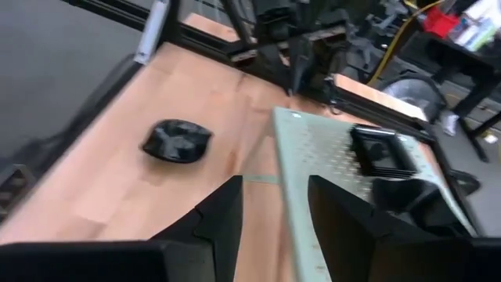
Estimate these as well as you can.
what is distance of the square black dish at <383, 157> to the camera
Use cm. 27.8 cm
To center the gripper on the square black dish at <383, 157>, go left or right? right
